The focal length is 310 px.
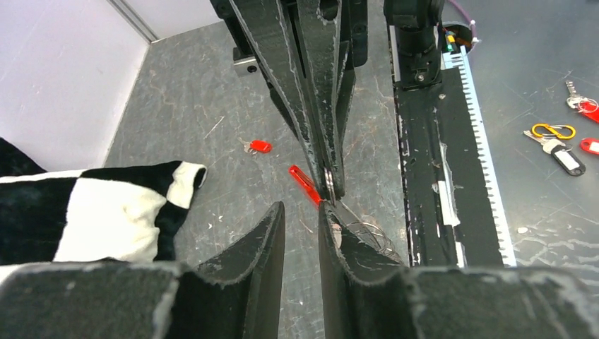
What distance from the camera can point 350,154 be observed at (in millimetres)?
540

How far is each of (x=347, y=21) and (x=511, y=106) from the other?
453 millimetres

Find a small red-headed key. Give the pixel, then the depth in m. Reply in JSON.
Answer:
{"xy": [260, 147], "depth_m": 0.608}

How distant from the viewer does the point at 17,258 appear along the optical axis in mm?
422

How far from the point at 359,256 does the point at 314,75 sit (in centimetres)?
7.7

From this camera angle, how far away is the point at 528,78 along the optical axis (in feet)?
1.612

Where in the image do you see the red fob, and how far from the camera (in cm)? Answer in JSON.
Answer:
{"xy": [304, 186], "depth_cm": 54.1}

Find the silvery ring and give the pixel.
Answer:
(367,233)

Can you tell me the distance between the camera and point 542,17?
1.742 feet

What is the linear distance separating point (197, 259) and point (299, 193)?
22.1 cm

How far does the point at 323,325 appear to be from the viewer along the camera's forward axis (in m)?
0.435

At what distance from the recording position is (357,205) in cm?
49.6

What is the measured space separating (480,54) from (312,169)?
1.800ft

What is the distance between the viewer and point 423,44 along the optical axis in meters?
0.546

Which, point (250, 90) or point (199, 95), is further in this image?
point (199, 95)

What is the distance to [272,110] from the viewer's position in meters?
0.647

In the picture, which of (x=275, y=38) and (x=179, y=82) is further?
(x=179, y=82)

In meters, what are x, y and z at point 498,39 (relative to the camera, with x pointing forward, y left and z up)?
(0.542, -0.348, 0.236)

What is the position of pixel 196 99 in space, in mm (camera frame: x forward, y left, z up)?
(746, 263, 173)

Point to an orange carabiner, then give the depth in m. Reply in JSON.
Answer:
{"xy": [554, 131], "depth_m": 0.438}

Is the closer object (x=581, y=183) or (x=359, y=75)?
(x=581, y=183)
